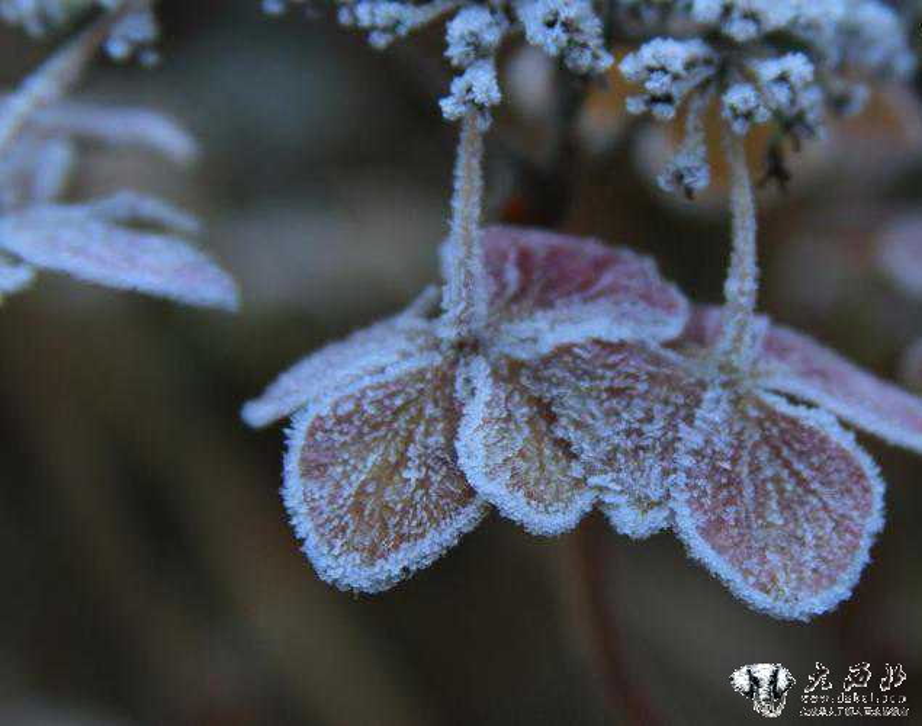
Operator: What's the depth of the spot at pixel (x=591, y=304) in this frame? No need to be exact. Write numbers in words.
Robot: thirteen centimetres
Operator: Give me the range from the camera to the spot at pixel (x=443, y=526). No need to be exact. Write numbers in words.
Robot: twelve centimetres
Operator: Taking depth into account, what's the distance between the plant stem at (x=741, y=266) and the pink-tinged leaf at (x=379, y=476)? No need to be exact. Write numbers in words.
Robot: three centimetres
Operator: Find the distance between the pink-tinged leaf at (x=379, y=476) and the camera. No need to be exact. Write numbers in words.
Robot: twelve centimetres
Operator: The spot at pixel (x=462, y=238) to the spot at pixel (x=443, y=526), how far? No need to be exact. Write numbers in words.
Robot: two centimetres
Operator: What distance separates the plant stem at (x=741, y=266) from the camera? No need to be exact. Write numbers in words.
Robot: thirteen centimetres
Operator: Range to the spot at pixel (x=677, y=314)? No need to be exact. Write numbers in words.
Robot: thirteen centimetres
